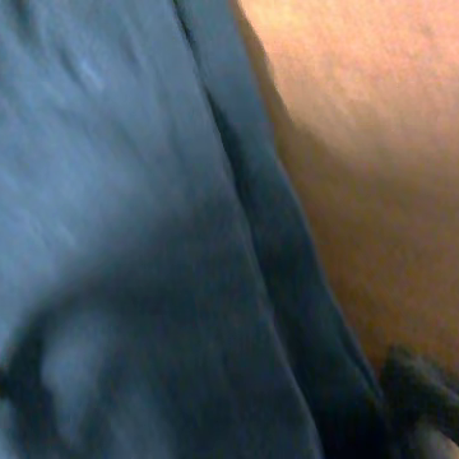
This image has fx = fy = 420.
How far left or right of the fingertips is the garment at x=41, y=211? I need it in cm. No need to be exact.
left: 4
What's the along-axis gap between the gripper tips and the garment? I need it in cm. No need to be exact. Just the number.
4
